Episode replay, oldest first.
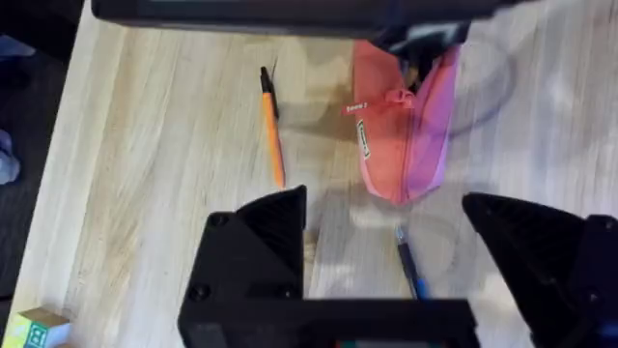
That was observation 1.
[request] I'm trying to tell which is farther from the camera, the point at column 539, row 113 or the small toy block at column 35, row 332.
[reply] small toy block at column 35, row 332
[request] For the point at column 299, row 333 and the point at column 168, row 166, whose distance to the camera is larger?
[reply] point at column 168, row 166
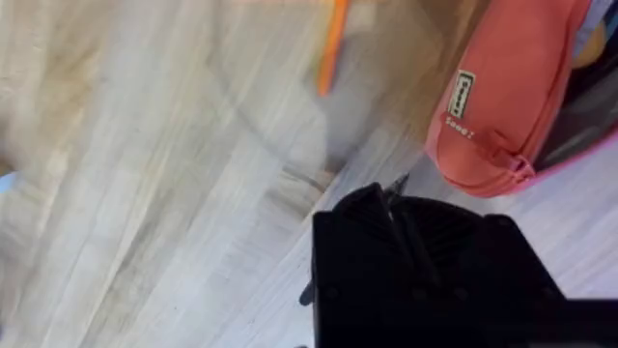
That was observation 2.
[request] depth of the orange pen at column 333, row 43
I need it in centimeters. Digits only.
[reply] 27
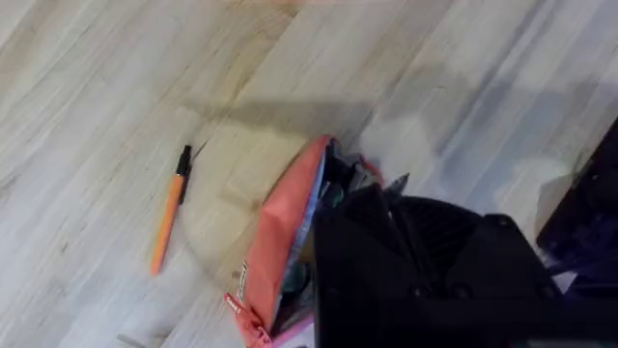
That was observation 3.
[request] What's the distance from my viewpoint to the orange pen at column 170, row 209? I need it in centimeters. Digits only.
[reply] 38
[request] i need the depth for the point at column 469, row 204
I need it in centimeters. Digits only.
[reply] 41
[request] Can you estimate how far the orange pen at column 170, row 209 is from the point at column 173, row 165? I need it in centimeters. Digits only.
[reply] 5
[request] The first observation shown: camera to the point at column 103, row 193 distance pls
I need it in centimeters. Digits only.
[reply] 46
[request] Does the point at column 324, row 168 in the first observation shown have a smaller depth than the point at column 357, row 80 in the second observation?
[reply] no
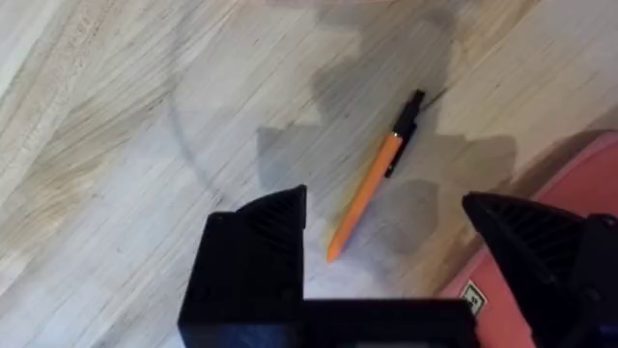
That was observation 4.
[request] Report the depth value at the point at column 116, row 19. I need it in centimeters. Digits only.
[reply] 24
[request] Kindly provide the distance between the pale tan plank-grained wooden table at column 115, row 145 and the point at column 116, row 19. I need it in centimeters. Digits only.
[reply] 9
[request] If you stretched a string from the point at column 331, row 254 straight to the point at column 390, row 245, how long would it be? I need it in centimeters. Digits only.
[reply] 5
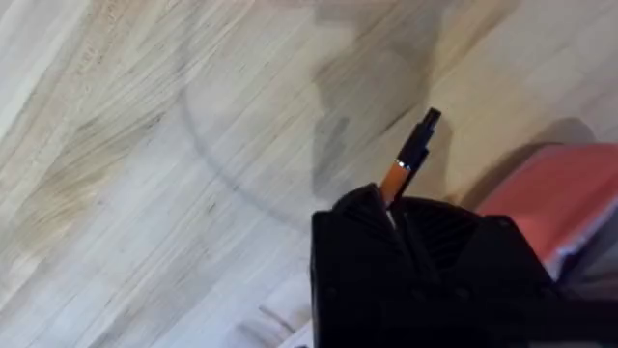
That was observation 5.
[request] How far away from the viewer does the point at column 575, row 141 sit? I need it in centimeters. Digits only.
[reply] 28
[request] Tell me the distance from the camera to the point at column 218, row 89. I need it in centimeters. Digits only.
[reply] 28
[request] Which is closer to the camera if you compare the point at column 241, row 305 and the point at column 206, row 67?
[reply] point at column 206, row 67
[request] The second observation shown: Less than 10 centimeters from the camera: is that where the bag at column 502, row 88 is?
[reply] no
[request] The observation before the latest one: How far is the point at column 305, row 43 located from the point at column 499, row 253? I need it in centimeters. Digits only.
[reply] 17
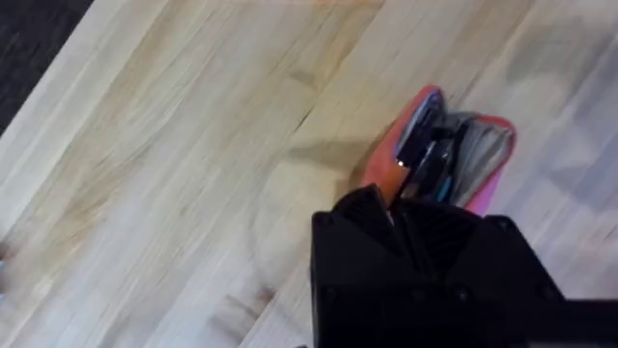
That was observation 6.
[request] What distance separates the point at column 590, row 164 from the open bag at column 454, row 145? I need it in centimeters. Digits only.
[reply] 15
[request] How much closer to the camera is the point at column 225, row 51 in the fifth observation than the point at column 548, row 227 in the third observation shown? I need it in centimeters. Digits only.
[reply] 14
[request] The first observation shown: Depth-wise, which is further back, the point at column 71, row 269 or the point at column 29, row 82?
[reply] point at column 29, row 82
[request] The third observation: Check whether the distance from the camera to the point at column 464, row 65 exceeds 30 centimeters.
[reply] yes
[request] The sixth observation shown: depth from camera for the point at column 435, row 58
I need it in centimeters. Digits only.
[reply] 39
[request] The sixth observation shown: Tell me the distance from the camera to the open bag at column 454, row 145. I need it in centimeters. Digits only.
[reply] 35
